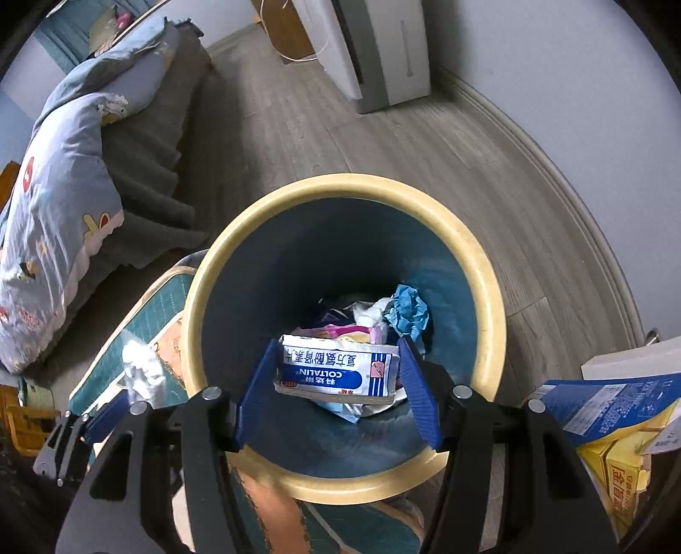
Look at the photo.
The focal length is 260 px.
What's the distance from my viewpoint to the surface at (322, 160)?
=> 58.3 centimeters.
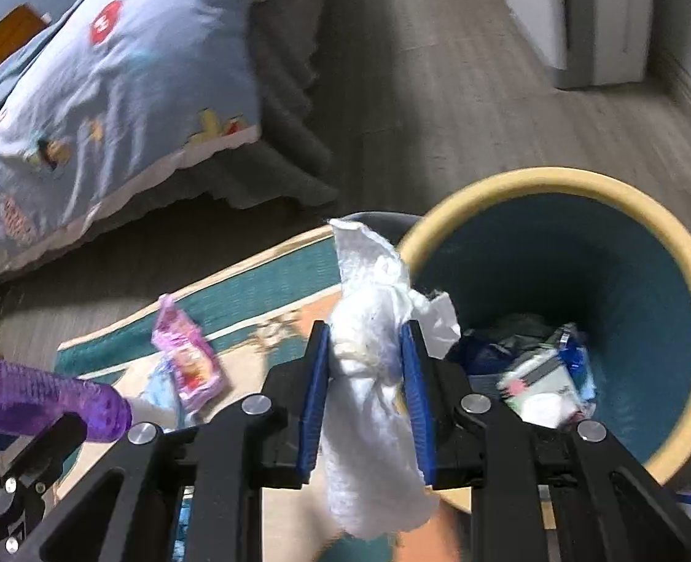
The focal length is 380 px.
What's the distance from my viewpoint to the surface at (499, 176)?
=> 27.3 centimeters.
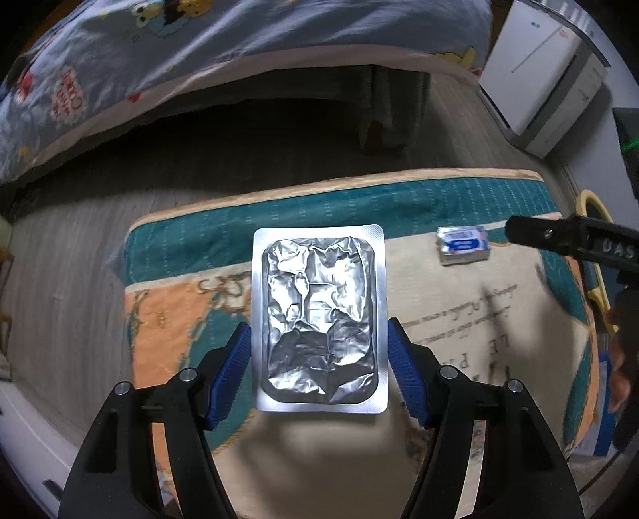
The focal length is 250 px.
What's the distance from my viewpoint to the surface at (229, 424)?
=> 13.5 centimeters.
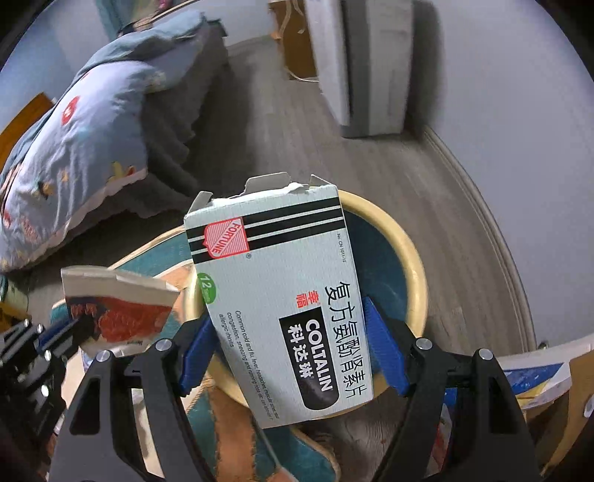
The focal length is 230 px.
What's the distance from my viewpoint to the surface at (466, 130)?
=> 40.9 centimeters.
